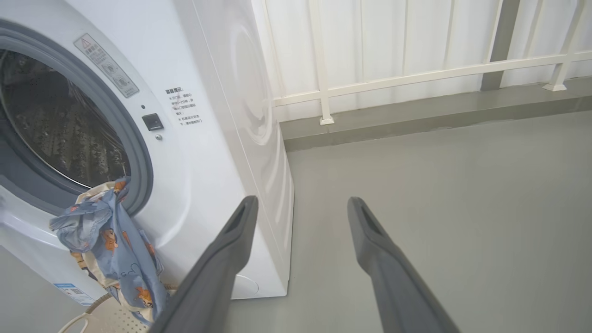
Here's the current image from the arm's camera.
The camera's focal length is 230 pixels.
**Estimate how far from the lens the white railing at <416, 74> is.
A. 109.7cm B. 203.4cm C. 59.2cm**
A

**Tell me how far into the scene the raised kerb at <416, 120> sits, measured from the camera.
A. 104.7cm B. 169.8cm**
A

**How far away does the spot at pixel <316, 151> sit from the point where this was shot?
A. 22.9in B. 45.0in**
B

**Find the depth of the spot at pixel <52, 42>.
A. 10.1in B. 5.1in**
A

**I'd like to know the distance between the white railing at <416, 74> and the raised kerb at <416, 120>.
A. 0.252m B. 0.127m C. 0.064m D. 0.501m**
A

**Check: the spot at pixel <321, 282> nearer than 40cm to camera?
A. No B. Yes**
A

